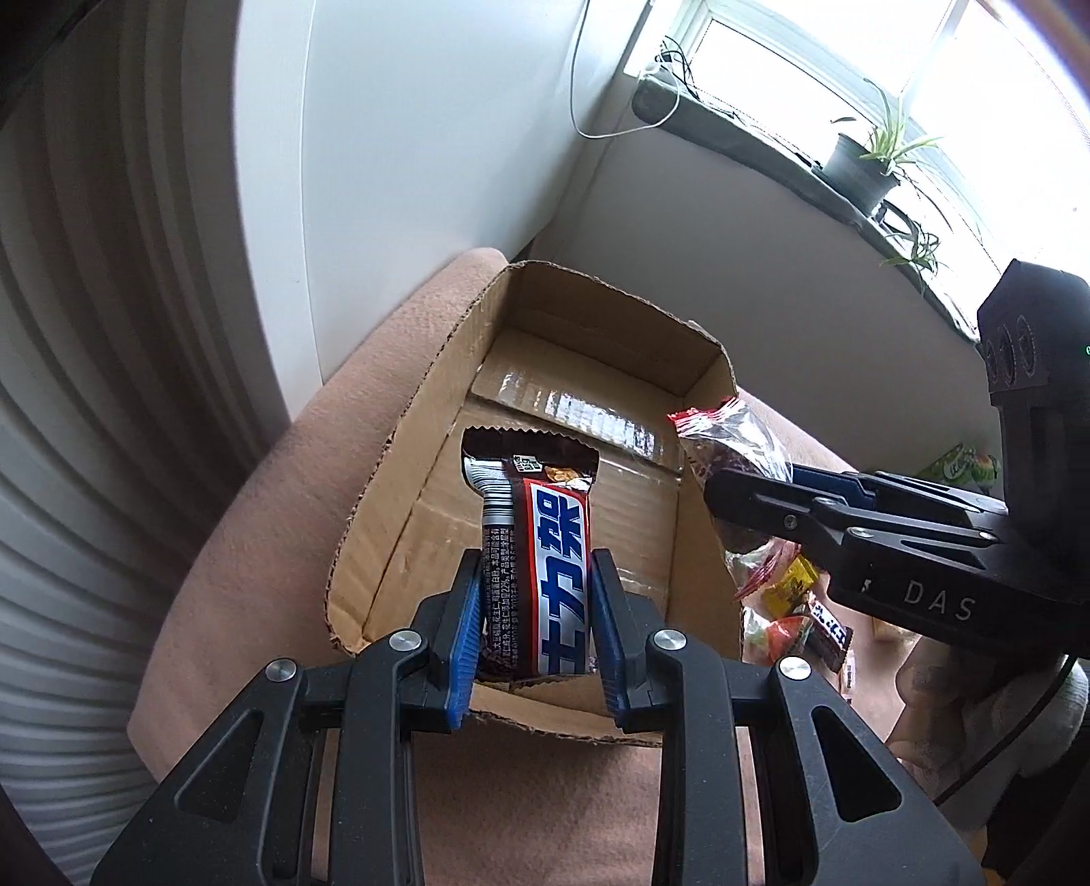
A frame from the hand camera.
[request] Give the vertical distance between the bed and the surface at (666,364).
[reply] 1.0 in.
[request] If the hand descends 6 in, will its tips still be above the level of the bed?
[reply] No.
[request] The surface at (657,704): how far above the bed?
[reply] 5.6 in.
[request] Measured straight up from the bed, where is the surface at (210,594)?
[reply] 0.0 in.
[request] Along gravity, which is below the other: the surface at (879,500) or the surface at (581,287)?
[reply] The surface at (581,287).
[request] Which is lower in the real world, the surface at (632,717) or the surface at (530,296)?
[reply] The surface at (530,296).
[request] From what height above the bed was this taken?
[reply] 8.3 in.
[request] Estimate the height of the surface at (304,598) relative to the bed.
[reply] 0.0 in.
